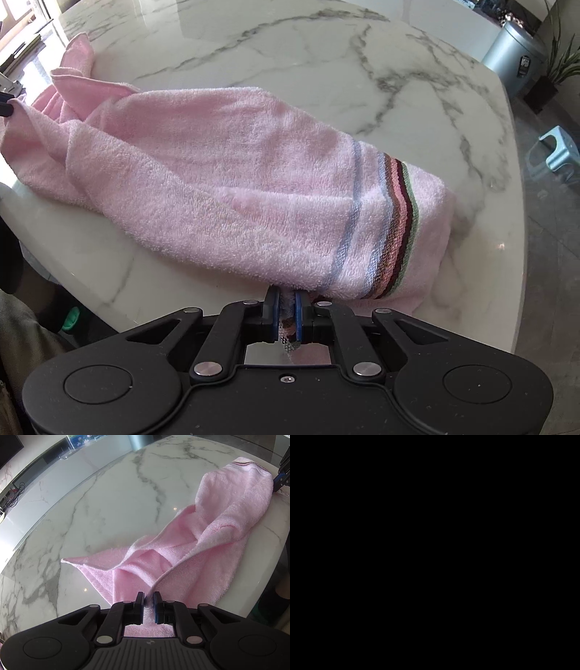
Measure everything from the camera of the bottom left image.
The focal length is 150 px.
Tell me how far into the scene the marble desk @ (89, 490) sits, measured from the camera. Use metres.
Approximately 0.428m.
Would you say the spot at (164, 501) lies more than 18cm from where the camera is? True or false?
True.
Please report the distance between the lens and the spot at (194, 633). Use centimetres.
Approximately 6.1cm.
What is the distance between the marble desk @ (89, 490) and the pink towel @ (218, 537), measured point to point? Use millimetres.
Approximately 403mm.
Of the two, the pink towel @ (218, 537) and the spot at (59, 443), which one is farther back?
The spot at (59, 443).
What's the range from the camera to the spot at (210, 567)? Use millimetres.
Approximately 200mm.
